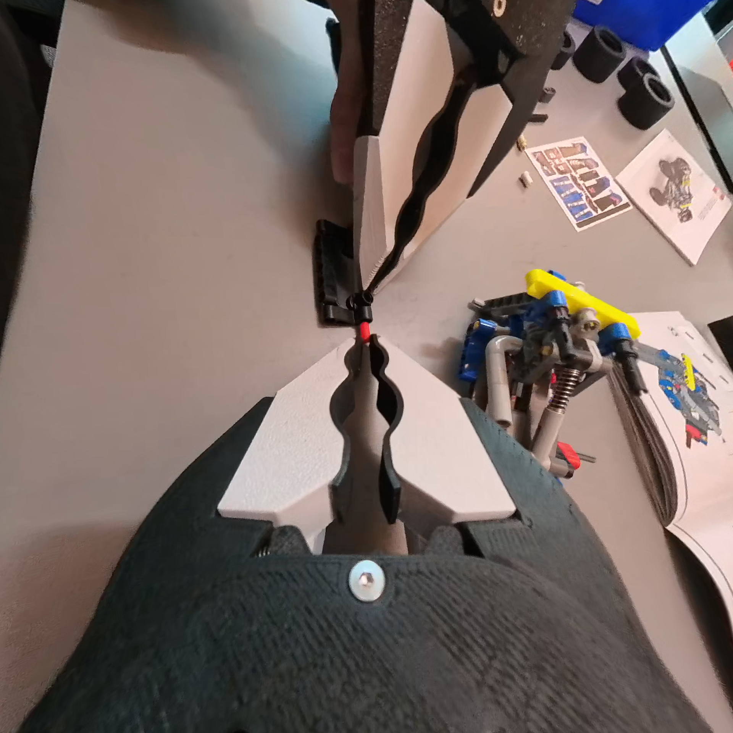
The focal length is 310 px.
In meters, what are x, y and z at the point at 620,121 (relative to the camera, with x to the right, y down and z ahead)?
(0.254, -0.245, 0.307)

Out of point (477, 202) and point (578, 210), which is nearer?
point (477, 202)

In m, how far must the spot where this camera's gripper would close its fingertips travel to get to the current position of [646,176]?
0.34

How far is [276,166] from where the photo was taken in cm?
17.2

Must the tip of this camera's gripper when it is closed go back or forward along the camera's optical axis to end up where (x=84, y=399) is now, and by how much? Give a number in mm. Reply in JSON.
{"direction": "back", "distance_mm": 36}

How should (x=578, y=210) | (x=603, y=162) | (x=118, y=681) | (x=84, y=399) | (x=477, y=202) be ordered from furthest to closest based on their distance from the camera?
(x=603, y=162)
(x=578, y=210)
(x=477, y=202)
(x=84, y=399)
(x=118, y=681)

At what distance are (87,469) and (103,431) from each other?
0.54 inches

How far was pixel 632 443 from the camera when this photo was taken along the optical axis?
0.636 feet

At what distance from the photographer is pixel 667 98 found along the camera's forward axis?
0.30m

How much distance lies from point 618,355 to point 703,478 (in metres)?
0.14

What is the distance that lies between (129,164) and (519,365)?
0.674 ft

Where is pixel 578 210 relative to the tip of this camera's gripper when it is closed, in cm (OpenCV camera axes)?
(16.8, -10.9, 9.2)

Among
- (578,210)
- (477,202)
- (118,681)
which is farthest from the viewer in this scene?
(578,210)

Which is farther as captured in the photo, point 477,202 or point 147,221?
point 477,202

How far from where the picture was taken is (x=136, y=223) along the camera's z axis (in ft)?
0.46

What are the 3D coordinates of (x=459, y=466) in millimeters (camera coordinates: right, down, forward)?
(22, 24, 73)

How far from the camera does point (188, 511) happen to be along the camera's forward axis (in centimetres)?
6.3

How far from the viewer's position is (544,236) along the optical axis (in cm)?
22.5

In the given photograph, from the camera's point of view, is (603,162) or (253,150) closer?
(253,150)

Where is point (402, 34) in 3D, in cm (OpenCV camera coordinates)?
(1.2, -11.3, 10.5)

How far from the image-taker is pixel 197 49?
176mm

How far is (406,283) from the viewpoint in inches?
6.96

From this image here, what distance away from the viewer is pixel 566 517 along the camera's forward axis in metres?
0.06

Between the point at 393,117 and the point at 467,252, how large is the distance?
100mm

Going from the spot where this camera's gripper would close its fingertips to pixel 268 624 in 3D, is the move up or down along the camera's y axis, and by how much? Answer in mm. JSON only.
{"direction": "down", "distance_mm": 52}

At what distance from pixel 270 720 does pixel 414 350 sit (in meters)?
0.14

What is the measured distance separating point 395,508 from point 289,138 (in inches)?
8.07
